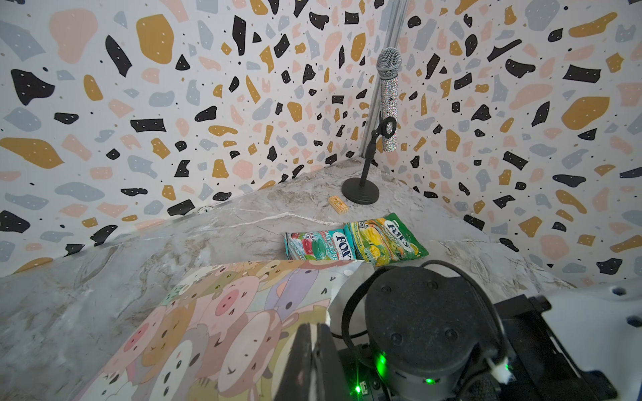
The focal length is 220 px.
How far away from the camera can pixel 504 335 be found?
11.0 cm

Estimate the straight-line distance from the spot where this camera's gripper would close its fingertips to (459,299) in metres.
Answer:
0.09

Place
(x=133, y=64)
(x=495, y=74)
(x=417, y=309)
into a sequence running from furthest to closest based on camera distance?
(x=495, y=74) > (x=133, y=64) > (x=417, y=309)

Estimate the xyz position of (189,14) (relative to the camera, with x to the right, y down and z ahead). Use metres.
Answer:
(-0.219, -0.318, 0.385)

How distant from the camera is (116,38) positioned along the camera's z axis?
1.137 ft

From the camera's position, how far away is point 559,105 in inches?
19.44

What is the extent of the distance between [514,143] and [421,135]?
0.24m

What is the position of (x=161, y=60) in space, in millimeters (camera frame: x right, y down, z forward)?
(-272, -249, 392)

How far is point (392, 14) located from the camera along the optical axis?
651 mm

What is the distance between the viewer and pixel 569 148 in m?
0.50

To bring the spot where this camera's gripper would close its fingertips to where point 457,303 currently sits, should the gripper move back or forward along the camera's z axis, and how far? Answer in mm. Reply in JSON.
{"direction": "forward", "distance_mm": 28}

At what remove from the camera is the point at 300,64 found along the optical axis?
0.56 metres

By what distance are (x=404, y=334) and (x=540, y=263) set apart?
29.07 inches

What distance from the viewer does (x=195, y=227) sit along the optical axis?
0.52 meters

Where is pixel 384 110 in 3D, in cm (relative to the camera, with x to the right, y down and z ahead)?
(16.1, -22.9, 53.9)

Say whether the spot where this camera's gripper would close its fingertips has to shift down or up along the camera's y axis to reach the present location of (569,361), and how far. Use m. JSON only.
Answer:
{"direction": "down", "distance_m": 0.033}

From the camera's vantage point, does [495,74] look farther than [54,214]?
Yes

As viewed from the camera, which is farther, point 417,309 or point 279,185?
point 279,185

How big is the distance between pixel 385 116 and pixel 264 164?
346mm

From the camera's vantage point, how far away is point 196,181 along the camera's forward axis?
545 mm

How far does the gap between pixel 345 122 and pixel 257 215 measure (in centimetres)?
43.0

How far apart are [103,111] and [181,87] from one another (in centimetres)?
13.0

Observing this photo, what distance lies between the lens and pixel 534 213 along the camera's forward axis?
579 mm

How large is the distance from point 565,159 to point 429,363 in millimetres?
678

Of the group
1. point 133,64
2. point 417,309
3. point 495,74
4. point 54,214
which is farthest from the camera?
point 495,74

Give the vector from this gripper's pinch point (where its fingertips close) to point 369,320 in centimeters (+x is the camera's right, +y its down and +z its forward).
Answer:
(3.0, 0.6, 3.1)

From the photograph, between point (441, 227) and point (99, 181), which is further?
point (441, 227)
